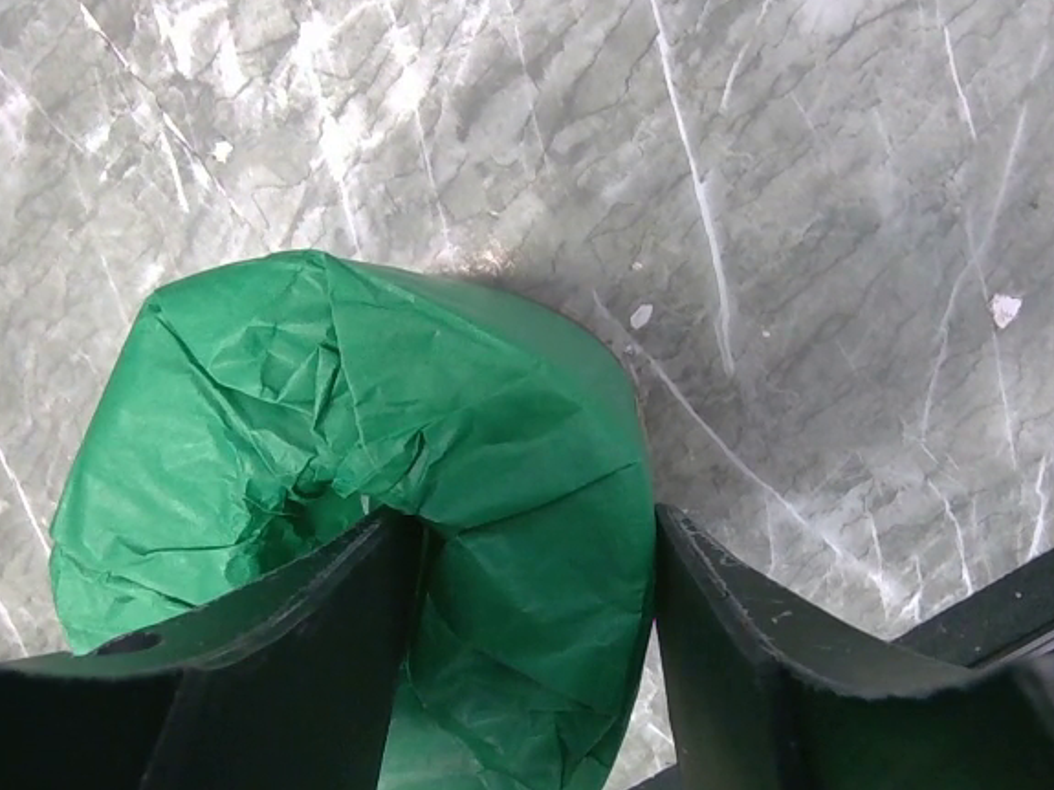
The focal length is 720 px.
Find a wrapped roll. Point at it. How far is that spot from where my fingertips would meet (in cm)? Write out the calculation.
Where the fingertips would meet: at (533, 517), depth: about 14.9 cm
Wrapped roll: at (347, 446), depth: about 11.8 cm
Forward = object depth - fingertip depth = 11.8 - 14.9 = -3.1 cm
Right of the fingertips: about -3.0 cm
Down from the fingertips: about -1.5 cm
Total distance = sqrt(forward^2 + right^2 + down^2) = sqrt((-3.1)^2 + (-3.0)^2 + (-1.5)^2) = 4.6 cm
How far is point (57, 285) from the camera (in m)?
0.242
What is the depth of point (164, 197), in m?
0.231
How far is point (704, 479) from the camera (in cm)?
23.0
